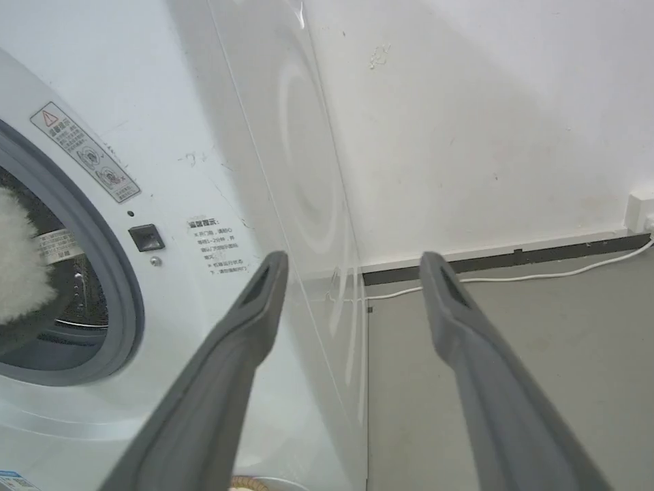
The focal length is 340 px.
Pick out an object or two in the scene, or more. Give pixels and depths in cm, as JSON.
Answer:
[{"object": "wall socket", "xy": [652, 205], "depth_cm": 69.5}]

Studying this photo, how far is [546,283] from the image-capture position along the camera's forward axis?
75.9 cm

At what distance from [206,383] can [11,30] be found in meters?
0.26

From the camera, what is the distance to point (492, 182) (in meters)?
0.73

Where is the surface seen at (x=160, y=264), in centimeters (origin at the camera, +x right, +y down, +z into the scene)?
(-14.1, 1.5, 28.8)

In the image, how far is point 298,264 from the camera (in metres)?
0.33

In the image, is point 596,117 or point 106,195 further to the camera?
point 596,117

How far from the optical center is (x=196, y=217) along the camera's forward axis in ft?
0.78

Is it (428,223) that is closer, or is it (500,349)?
(500,349)

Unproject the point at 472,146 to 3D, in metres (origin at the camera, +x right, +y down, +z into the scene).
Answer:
(0.314, -0.216, 0.698)

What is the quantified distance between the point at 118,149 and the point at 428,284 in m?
0.22

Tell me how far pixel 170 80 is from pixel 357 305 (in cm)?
57.7

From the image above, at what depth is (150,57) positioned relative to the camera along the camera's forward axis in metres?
0.19

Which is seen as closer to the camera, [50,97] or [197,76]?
[197,76]

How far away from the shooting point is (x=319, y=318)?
373 millimetres

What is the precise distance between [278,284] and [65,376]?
17.29 inches

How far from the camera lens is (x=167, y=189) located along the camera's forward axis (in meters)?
0.23

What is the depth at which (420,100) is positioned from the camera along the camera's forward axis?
2.185 feet
